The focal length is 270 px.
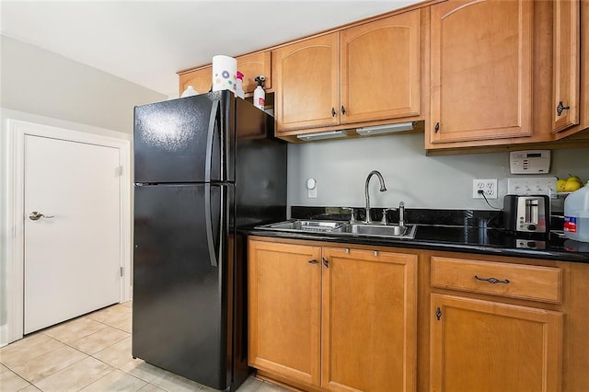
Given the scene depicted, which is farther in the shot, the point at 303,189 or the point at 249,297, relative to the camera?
the point at 303,189

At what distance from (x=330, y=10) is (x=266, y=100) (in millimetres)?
798

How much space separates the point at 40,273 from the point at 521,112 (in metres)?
3.53

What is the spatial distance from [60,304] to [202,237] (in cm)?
186

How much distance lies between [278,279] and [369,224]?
0.77 meters

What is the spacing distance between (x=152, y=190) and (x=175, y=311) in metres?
0.77

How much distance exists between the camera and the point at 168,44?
200cm

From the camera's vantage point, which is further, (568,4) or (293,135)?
(293,135)

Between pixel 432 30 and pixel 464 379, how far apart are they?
176 cm

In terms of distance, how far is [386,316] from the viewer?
1289mm

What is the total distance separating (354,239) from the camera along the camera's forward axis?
134cm

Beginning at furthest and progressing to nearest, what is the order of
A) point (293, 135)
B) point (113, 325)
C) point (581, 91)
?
point (113, 325) > point (293, 135) > point (581, 91)

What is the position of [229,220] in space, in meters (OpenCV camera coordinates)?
(-0.38, 0.14, 1.55)

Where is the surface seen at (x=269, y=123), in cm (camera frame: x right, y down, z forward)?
(-18, -53, 195)

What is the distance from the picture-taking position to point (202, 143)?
1.56 m

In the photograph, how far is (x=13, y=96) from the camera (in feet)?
6.80

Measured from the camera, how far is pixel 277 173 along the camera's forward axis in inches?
82.7

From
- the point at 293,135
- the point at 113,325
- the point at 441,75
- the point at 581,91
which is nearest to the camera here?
the point at 581,91

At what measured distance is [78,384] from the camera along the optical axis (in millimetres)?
1627

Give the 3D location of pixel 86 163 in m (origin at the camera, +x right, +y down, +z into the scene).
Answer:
(-1.96, -0.31, 2.51)

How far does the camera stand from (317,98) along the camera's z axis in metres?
1.79

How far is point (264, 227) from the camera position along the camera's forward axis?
1686mm

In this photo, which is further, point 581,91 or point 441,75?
point 441,75
